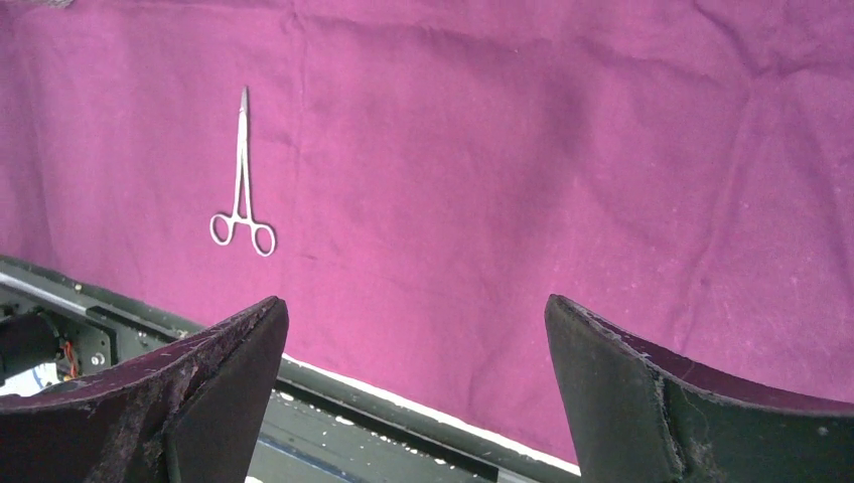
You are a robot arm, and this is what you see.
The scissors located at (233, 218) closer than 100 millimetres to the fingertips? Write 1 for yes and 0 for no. 0
